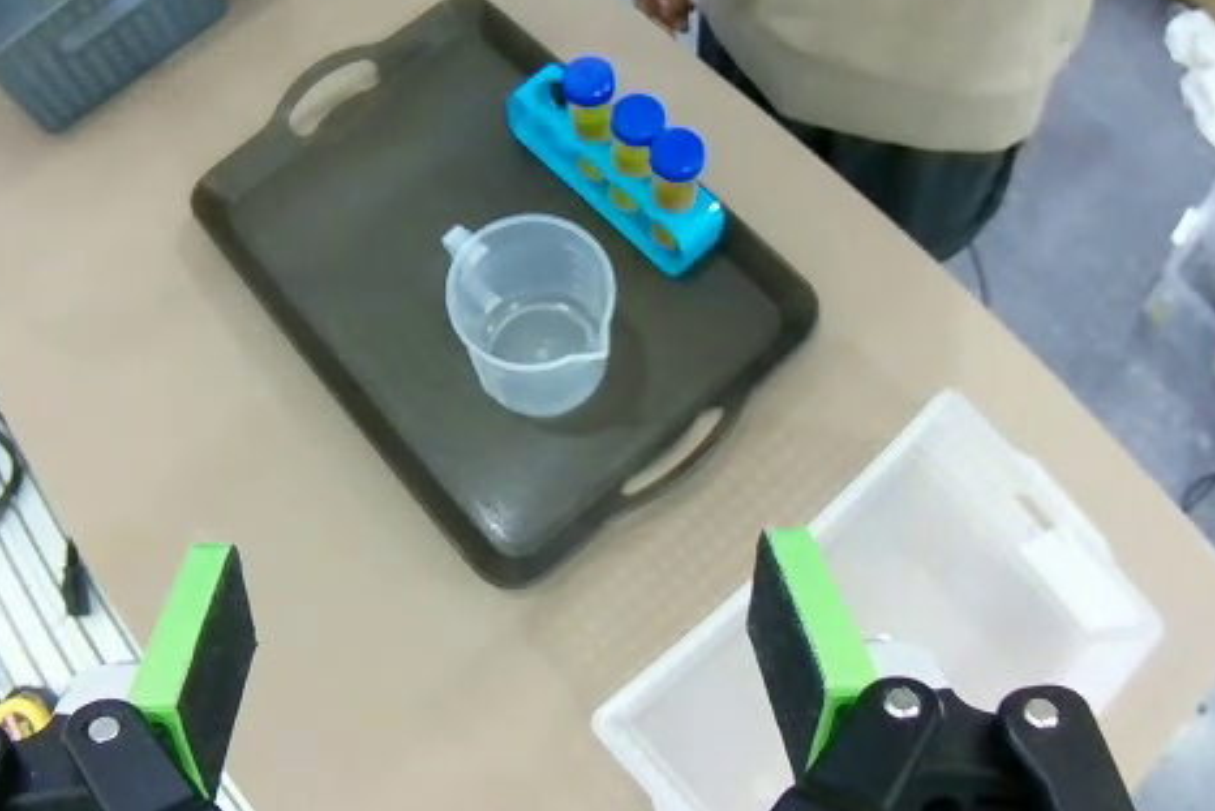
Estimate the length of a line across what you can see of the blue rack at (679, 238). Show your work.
Real size ≈ 17.4 cm
Edge pixels: (523, 84), (707, 250)
Apparent size = √((707 − 523)² + (250 − 84)²) = 248 px
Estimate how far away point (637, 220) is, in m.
0.638
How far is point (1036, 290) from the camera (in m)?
1.519
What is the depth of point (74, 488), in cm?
63.8
